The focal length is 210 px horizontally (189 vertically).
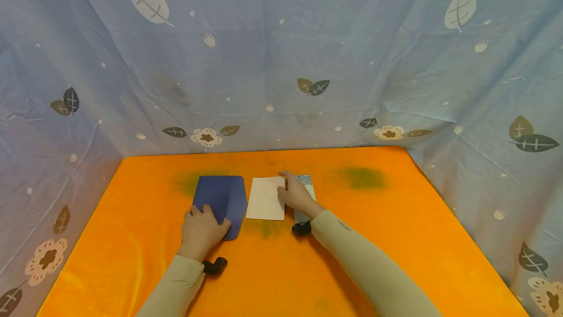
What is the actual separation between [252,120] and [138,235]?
17.53 inches

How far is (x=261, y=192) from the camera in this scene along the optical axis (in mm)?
606

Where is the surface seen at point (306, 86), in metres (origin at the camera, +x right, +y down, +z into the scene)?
(0.068, -0.211, 0.541)

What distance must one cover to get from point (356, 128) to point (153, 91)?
607 millimetres

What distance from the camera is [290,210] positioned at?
1.871ft

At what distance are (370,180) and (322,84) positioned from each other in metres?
0.37

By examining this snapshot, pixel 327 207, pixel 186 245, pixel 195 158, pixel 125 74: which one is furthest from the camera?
pixel 195 158

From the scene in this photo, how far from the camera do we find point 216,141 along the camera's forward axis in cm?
67.2

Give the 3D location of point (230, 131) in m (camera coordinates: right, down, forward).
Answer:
(-0.159, -0.095, 0.644)

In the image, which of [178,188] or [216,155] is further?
[216,155]

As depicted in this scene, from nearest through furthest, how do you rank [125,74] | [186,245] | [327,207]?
1. [186,245]
2. [125,74]
3. [327,207]

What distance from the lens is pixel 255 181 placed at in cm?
63.1

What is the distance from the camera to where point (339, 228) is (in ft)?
1.42

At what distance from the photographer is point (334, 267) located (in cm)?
48.1

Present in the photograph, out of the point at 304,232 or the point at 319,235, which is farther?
the point at 304,232

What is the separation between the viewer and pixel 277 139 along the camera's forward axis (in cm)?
70.4

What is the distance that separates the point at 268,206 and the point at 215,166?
0.785 feet

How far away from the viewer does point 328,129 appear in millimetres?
686

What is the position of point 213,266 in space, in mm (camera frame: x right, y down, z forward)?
(-145, 257, 440)

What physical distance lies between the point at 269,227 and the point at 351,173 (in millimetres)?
333

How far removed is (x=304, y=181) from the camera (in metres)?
0.65

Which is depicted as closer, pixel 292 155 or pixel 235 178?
pixel 235 178

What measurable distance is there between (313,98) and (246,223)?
1.385ft
